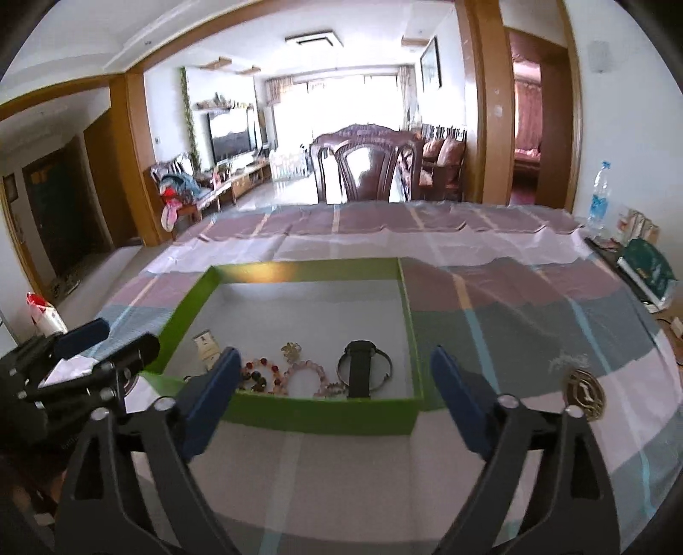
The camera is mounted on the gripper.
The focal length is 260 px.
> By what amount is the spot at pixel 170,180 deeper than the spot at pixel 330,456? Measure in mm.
2284
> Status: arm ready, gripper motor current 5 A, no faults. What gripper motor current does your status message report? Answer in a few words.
5 A
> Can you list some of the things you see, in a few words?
Box, bracelets, dark strap, bottle, chair, TV, tablecloth.
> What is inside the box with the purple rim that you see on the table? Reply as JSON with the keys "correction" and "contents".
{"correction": "the box's rim is green, not purple", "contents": ["beaded bracelets", "black band", "small gold-coloured item", "small pale item"]}
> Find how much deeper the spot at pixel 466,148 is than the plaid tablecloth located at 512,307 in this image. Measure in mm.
1723
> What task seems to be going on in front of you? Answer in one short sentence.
I seem to be sorting or picking up small accessories at an open box on a table.
